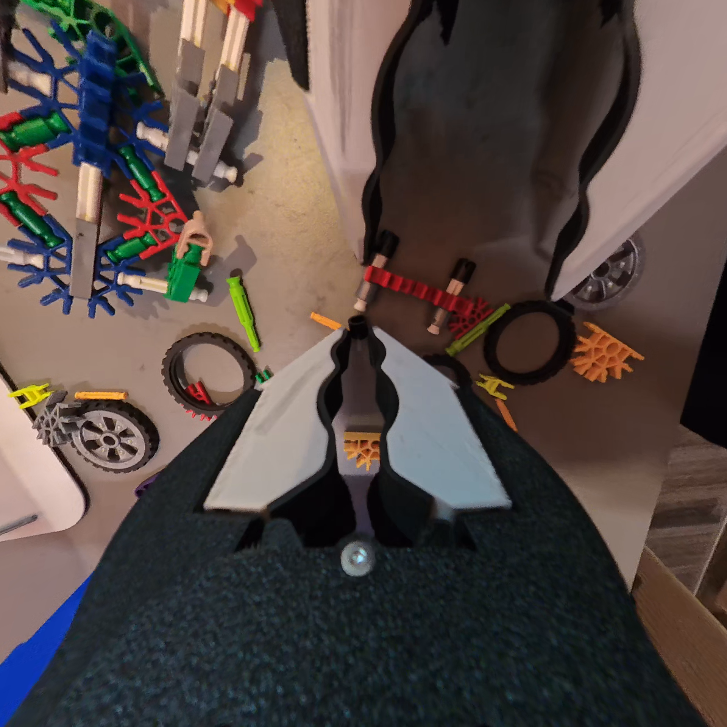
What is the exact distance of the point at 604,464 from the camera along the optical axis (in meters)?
0.190

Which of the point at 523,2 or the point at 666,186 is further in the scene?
the point at 523,2

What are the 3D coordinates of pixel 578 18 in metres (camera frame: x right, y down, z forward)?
(0.080, -0.129, 0.114)

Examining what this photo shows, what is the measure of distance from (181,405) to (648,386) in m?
0.260

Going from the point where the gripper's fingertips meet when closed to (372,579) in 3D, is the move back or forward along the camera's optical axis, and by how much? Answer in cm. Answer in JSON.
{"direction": "back", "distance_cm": 10.2}

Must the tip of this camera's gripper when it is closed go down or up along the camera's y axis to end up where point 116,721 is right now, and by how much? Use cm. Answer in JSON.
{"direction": "down", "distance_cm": 5.8}

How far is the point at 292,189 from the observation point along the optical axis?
13.3cm

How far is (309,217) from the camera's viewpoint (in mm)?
137

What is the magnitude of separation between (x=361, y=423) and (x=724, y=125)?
0.159 meters

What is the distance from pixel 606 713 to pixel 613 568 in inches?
0.91

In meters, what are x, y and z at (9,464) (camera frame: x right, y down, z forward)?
(-0.206, 0.058, 0.177)

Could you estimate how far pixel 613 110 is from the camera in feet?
0.238

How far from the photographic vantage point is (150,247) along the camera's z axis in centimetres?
12.2

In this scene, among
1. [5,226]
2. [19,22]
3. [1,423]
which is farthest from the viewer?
[1,423]

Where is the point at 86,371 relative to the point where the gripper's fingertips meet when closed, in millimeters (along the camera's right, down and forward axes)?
(-147, 20, 10)

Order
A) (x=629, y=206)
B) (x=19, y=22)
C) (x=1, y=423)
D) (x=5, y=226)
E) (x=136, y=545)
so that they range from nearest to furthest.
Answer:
(x=136, y=545)
(x=629, y=206)
(x=19, y=22)
(x=5, y=226)
(x=1, y=423)

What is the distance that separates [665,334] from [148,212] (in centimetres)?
24.7

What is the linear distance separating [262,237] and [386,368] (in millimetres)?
88

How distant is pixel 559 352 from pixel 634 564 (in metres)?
0.190

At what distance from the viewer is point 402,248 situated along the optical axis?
0.143m

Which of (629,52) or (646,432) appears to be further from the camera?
(646,432)

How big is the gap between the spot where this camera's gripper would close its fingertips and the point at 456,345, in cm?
4.8

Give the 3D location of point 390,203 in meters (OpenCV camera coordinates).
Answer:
(0.012, -0.071, 0.136)

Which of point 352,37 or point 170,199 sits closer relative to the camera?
point 352,37

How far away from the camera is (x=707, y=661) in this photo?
0.422 meters

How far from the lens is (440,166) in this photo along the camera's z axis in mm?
131

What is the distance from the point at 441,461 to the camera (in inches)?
2.85
